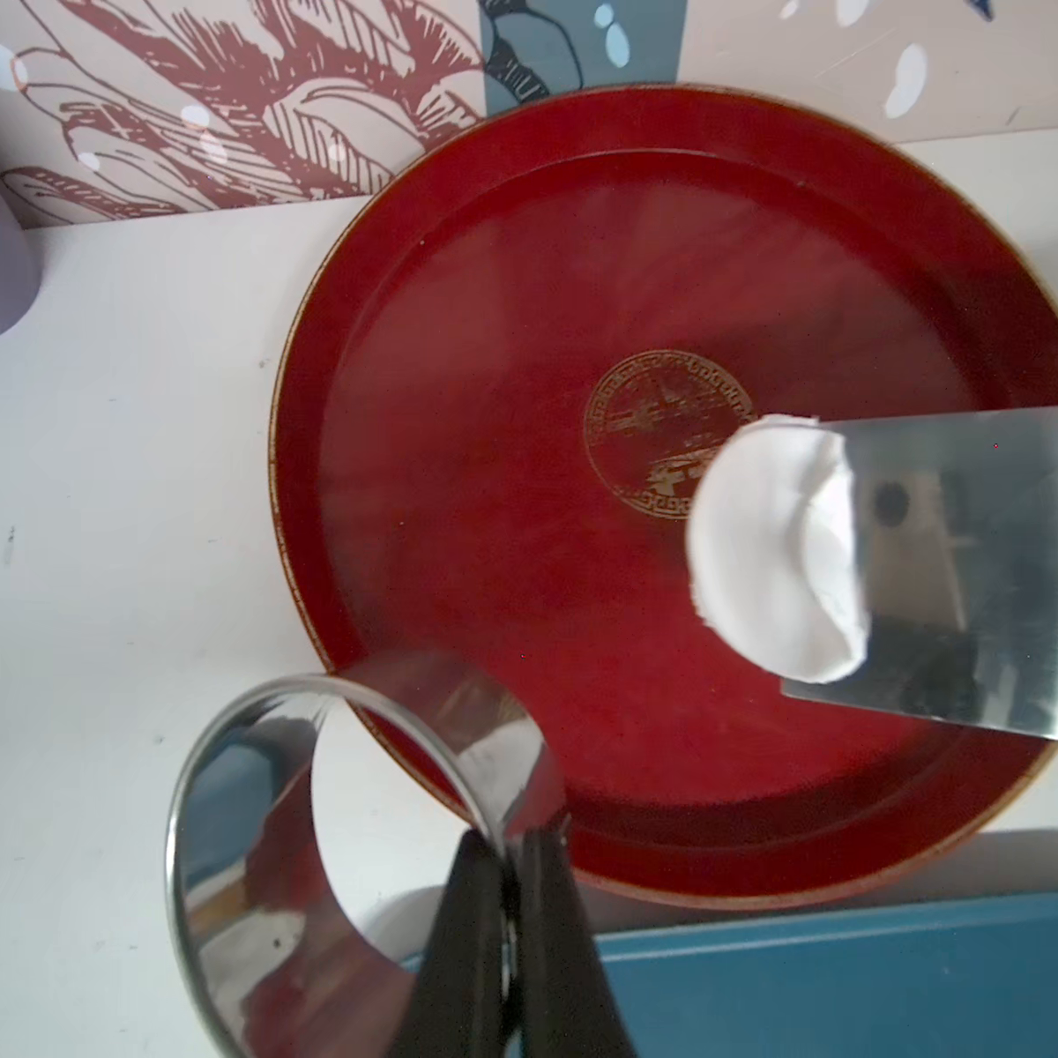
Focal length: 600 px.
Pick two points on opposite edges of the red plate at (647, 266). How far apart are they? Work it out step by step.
Physical span ≈ 30.3 cm
Edge pixels: (619, 889), (725, 91)
Span in pixels = √((725 - 619)² + (889 - 91)²) = 805 px
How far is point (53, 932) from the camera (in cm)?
18.9
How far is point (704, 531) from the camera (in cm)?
17.5
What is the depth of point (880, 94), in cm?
28.5
